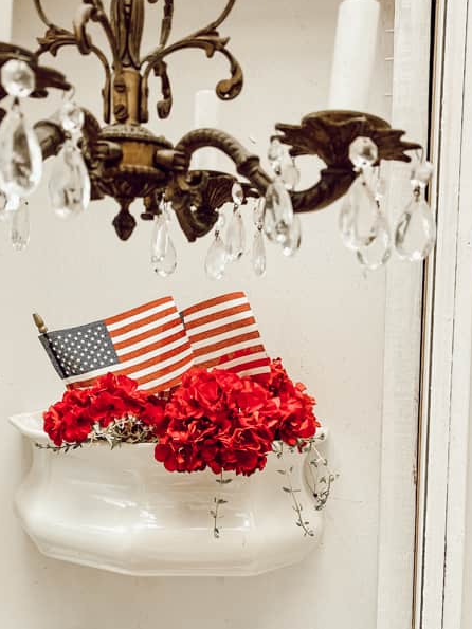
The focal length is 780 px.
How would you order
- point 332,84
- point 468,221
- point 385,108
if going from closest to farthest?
point 332,84
point 468,221
point 385,108

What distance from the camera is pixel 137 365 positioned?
119 cm

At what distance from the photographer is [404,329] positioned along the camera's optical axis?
115 centimetres

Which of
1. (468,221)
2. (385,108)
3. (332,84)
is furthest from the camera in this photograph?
(385,108)

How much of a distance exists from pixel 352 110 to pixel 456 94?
0.57 m

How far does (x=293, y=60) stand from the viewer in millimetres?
1318

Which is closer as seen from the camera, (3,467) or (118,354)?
(118,354)

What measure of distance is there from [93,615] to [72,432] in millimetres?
433

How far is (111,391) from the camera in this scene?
1.15m

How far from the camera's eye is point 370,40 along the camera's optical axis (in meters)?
0.57

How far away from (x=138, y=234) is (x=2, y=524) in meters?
0.60

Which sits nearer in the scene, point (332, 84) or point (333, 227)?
point (332, 84)

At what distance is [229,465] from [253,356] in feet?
0.65

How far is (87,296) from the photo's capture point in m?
1.38

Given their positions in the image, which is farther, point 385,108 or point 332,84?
point 385,108

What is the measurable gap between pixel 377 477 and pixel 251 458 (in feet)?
1.04

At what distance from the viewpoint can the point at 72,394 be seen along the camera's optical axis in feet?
3.82

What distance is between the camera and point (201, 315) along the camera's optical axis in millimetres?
1228

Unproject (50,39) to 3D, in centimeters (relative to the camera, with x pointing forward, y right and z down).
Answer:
(64, -15, -23)

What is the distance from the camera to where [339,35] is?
57cm

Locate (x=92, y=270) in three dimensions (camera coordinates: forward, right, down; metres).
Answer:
(1.38, -0.26, -0.08)

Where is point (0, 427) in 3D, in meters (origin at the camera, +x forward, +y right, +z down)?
(1.41, -0.44, 0.21)

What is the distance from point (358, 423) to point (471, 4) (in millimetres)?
639
